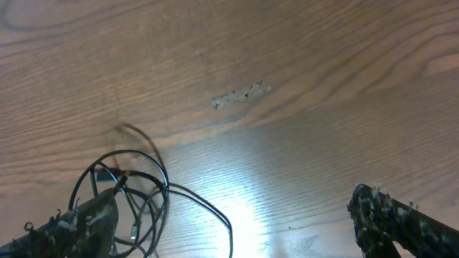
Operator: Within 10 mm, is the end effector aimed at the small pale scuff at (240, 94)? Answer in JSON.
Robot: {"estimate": false}
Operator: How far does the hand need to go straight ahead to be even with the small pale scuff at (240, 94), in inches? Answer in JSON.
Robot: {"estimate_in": 9.1}
